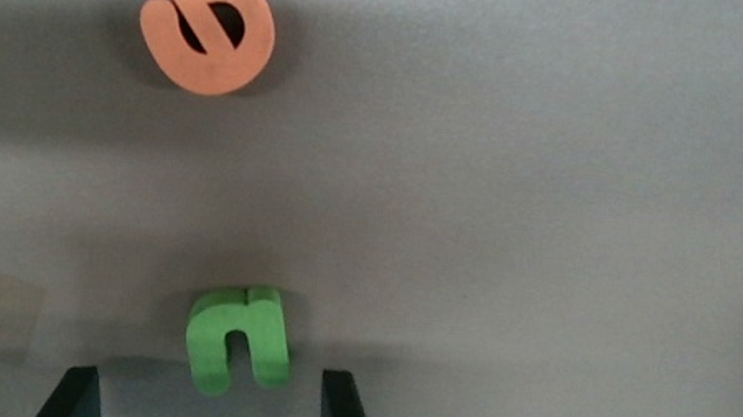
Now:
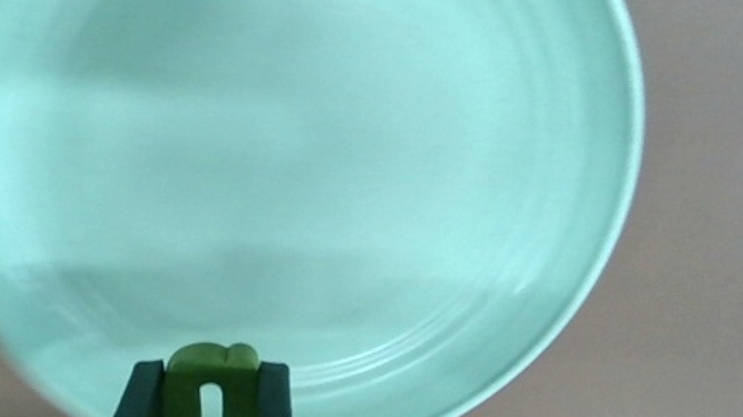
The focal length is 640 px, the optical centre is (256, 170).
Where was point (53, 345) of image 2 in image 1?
out of view
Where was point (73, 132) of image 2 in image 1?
out of view
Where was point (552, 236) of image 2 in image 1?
out of view
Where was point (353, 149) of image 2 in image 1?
out of view
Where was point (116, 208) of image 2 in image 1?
out of view
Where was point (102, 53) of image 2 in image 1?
out of view
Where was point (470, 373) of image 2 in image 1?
out of view
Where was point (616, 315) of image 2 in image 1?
out of view
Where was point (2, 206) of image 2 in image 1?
out of view
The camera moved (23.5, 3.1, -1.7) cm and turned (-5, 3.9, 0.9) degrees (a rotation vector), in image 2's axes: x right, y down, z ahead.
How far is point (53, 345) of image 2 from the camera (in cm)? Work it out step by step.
Same point in image 1: out of view, so can't triangulate
Estimated depth ~ 19.8 cm
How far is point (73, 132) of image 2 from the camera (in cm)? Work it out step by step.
Same point in image 1: out of view, so can't triangulate
Estimated depth ~ 18.7 cm
